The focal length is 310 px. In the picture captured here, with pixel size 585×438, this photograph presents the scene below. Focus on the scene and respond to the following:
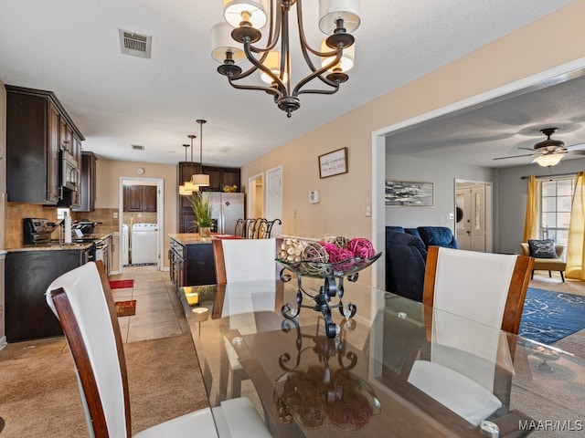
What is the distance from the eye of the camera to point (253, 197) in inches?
275

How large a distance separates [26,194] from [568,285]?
786 cm

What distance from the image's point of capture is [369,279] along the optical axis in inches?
129

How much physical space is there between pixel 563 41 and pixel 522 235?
661 cm

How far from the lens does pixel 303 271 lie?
4.22ft

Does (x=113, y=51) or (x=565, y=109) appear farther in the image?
(x=565, y=109)

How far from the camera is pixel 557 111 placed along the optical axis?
11.9 ft

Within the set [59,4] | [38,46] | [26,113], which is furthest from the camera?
[26,113]

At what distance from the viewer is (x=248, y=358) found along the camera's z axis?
1174mm

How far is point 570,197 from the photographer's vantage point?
6.54 metres

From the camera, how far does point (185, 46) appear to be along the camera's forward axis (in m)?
2.23

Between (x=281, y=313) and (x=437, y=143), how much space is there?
4.65 metres

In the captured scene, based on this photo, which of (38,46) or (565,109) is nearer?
(38,46)

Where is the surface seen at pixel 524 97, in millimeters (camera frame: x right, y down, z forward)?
(2369, -1248, 3197)

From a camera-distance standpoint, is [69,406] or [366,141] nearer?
[69,406]

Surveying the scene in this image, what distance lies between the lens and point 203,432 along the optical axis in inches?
39.5

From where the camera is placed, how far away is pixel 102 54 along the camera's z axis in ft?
7.67

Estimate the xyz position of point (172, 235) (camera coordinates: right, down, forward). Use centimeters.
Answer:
(-190, 27, 495)

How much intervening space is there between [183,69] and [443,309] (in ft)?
8.45

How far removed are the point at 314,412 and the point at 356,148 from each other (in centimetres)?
301

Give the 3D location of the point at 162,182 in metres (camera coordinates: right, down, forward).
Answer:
(-2.93, -0.81, 7.04)

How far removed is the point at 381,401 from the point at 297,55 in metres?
2.29

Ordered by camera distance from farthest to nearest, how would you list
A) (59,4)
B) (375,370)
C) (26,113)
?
(26,113), (59,4), (375,370)
